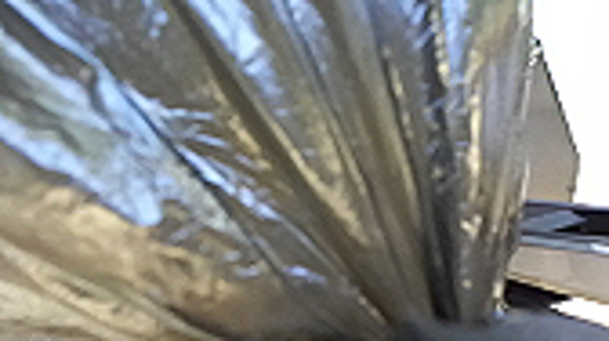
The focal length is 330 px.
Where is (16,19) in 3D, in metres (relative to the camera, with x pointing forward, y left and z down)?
(0.074, 0.065, -0.034)

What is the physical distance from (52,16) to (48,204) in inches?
1.82

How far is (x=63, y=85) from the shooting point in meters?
0.080

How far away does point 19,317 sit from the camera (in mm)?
92

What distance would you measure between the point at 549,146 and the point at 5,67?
0.686 metres

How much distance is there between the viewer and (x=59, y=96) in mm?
80

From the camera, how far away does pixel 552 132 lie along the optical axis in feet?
1.847

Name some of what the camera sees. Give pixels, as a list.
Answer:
- trash bag (299,165)

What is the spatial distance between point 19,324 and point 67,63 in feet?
0.244

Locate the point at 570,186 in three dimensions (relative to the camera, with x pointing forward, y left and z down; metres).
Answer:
(0.619, -0.502, 0.030)

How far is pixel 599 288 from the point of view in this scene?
0.225 metres

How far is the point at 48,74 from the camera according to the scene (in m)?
0.079

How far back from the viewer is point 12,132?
0.079 metres

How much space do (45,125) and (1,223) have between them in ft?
0.081

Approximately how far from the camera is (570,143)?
60.7 centimetres

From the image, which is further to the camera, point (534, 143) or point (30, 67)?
point (534, 143)
